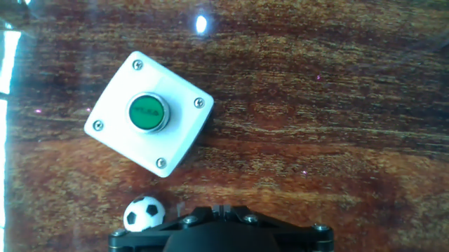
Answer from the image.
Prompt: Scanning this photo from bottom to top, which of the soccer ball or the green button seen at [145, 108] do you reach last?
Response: the green button

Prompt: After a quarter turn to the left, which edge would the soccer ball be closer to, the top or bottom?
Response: bottom

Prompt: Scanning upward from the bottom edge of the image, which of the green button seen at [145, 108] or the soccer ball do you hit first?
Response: the soccer ball

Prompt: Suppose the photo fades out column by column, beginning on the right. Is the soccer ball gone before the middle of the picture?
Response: no

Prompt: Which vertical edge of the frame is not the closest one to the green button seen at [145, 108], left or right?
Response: right

